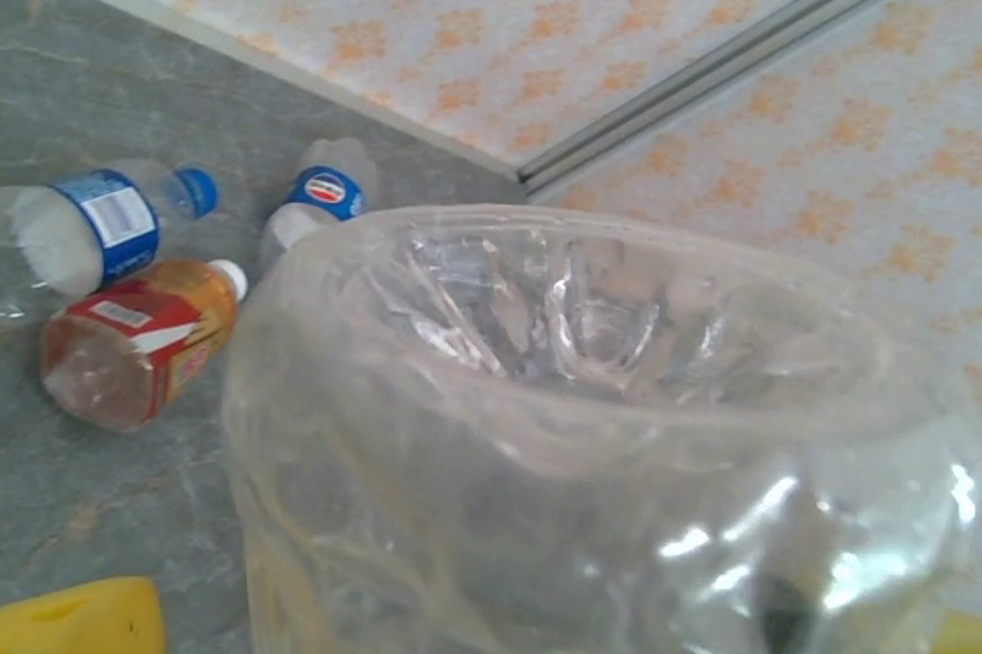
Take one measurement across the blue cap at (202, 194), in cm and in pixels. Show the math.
Physical size ≈ 2.8 cm
Edges: (190, 167), (210, 210)
Size in pixels = sqrt((210 - 190)^2 + (210 - 167)^2) = 47 px
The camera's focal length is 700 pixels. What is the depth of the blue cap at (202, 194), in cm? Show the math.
Distance from the camera = focal length * physical size / size in pixels = 700 * 2.8 / 47 = 41.7 cm
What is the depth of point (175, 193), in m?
0.391
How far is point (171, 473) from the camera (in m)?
0.383
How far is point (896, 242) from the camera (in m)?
0.656
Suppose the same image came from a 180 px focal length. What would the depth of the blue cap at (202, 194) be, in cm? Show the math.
Distance from the camera = focal length * physical size / size in pixels = 180 * 2.8 / 47 = 10.7 cm
